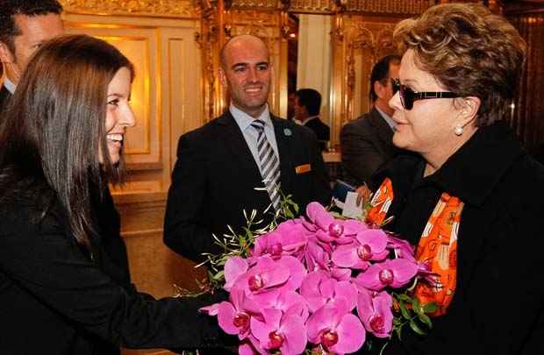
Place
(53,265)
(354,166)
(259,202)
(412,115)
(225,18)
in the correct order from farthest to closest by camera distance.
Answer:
1. (225,18)
2. (354,166)
3. (259,202)
4. (412,115)
5. (53,265)

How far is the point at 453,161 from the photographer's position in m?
1.59

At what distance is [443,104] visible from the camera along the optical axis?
1654 mm

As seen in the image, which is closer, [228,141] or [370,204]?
[370,204]

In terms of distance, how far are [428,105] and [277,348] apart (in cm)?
83

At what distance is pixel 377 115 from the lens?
339 centimetres

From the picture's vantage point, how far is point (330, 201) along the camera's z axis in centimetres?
292

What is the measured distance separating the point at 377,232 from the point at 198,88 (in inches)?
213

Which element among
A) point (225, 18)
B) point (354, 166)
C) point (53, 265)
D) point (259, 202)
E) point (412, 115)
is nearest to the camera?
point (53, 265)

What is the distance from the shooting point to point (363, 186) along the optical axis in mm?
3082

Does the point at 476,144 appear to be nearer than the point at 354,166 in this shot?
Yes

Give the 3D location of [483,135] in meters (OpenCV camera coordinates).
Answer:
(0.56, -0.11, 1.59)

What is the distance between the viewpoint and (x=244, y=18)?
6.17 meters

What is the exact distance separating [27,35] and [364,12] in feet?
15.4

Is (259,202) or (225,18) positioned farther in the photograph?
(225,18)

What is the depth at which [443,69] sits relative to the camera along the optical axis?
1.62 m

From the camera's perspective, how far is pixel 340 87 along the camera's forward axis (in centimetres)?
640

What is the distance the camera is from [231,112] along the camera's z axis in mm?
2828

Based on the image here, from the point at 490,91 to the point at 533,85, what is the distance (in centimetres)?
619

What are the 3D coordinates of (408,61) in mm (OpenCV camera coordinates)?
(390, -331, 1724)

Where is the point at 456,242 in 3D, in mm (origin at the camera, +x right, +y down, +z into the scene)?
(465, 164, 1519)

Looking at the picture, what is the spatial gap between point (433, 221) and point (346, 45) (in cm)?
505

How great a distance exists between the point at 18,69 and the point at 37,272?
1.21 m
